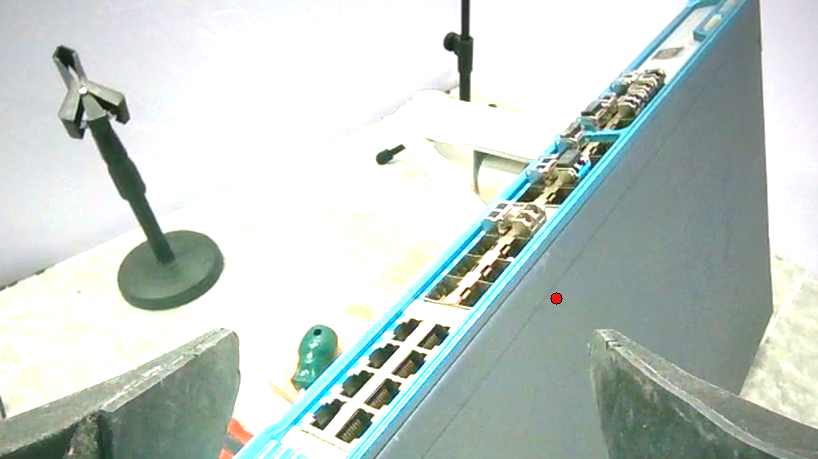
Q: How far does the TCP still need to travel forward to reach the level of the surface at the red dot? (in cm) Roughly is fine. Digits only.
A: 6
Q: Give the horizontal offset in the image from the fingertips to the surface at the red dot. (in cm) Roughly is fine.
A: 5 to the right
